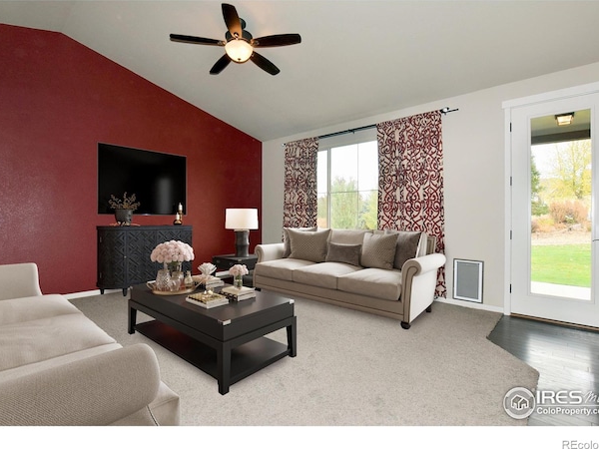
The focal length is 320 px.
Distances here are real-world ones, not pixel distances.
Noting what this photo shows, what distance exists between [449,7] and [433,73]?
0.89m

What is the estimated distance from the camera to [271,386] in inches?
80.5

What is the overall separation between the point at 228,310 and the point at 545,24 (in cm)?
353

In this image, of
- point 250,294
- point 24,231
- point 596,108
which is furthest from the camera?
point 24,231

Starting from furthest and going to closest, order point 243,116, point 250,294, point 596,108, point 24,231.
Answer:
point 243,116 > point 24,231 > point 596,108 > point 250,294

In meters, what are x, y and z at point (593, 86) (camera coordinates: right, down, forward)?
(2.86, -1.34, 3.01)

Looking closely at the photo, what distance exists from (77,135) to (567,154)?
5792 mm

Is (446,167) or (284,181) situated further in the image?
(284,181)

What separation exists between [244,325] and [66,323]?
40.9 inches

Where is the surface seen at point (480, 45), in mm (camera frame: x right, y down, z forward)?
(1762, -1741, 3031)

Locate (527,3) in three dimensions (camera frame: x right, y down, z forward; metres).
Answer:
(1.86, -1.80, 2.53)

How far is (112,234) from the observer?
13.6ft

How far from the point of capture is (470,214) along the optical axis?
12.5ft

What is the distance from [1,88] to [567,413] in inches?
234

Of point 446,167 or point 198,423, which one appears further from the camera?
point 446,167

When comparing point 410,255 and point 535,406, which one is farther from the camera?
point 410,255

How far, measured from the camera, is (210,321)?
2084mm

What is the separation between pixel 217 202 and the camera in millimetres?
5719

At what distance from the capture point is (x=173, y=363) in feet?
7.70

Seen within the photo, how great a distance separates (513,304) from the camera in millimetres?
3507

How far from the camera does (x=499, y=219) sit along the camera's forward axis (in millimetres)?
3591

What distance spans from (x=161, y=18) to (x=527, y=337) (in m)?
4.96

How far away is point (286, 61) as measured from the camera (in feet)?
12.6
